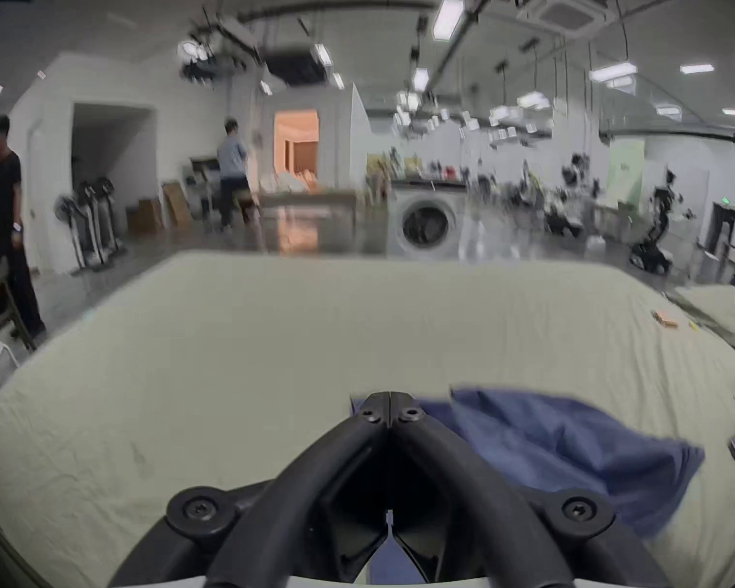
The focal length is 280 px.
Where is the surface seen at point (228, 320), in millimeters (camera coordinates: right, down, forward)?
(-325, 64, 596)

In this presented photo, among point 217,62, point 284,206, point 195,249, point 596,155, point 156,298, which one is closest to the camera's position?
point 156,298

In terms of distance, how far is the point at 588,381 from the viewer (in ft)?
1.28

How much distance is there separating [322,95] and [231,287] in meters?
6.84

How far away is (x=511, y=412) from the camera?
35.3 centimetres

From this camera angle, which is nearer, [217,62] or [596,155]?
[217,62]

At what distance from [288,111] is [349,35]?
10.569 feet

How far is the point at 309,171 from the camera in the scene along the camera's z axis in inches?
258.79

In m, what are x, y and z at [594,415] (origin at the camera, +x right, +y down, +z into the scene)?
(0.358, 0.206, 0.316)

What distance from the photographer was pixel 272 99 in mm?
5591

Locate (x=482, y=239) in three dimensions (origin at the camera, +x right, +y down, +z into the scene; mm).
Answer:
(1631, -762, 3636)

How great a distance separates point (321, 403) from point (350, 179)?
6807mm

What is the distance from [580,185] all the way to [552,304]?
4.70 metres

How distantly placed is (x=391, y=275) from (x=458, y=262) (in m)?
0.29

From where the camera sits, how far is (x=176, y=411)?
34.6 centimetres

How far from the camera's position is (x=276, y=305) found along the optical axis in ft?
2.20

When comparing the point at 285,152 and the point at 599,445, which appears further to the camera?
the point at 285,152

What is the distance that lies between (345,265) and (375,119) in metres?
7.79

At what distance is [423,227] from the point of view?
2100 millimetres

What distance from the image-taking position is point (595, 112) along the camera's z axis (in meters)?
4.29

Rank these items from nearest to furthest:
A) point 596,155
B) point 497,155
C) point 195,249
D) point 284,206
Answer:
point 284,206 → point 195,249 → point 596,155 → point 497,155

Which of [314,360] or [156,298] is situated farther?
[156,298]

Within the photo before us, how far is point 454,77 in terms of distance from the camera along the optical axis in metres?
6.29
